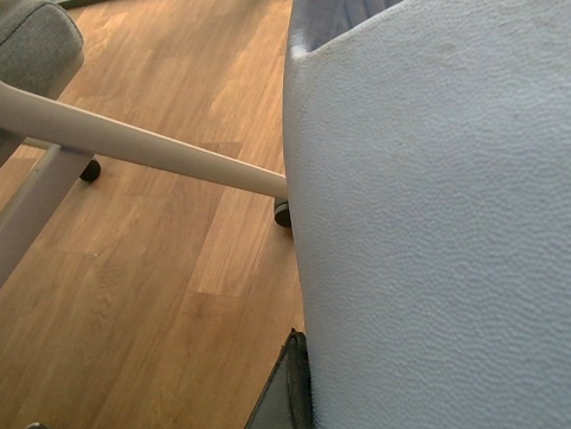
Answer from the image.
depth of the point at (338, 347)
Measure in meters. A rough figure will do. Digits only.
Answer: 0.07
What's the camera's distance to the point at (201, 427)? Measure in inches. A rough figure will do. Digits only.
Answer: 23
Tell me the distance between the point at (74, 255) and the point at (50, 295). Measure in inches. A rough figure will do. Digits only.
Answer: 3
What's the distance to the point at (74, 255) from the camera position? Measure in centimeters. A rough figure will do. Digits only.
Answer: 86
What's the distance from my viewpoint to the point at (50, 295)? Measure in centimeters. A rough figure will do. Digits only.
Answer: 83
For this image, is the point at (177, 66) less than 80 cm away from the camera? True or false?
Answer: False
